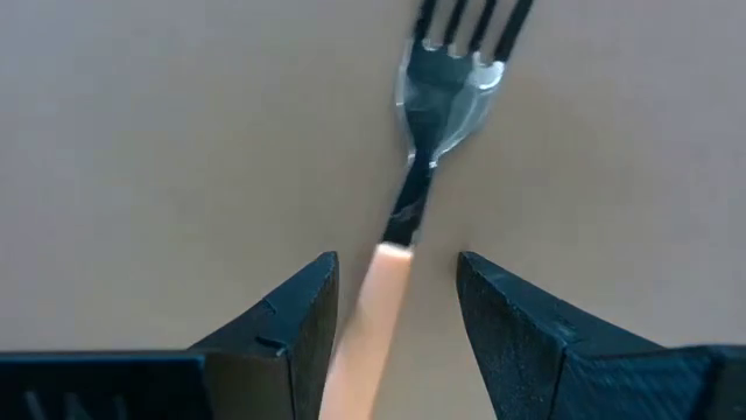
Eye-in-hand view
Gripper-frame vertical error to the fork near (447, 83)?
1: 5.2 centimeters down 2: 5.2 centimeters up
2: 5.2 centimeters up
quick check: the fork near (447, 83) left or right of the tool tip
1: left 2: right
2: right
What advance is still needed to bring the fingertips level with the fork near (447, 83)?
1.3 centimeters
